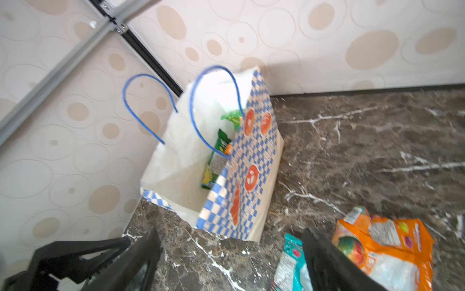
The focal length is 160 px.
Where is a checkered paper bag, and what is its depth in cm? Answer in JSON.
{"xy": [228, 210], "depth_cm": 24.8}
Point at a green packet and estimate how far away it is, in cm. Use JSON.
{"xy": [217, 162], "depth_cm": 45.9}
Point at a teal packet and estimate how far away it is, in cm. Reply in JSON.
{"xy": [291, 279], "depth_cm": 31.6}
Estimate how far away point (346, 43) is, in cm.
42.6
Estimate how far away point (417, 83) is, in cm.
43.5
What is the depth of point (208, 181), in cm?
43.6
